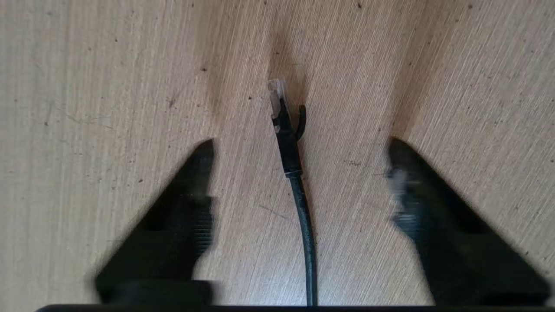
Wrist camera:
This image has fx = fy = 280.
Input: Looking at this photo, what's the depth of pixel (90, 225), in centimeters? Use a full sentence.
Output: Pixel (90, 225) sits 15.2 cm from the camera.
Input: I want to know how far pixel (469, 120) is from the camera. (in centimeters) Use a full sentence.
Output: From the lens, pixel (469, 120) is about 11.7 cm away.
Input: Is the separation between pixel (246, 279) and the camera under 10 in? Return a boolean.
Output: True
